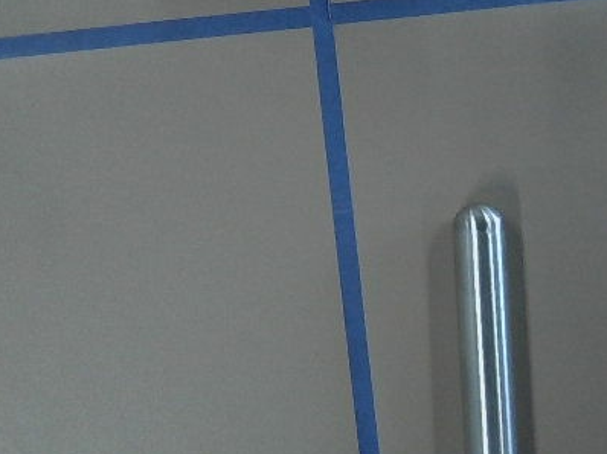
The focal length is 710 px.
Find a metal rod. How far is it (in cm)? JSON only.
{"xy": [485, 352], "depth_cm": 33.4}
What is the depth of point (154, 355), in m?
0.34
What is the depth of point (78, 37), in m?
0.33
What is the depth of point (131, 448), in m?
0.35
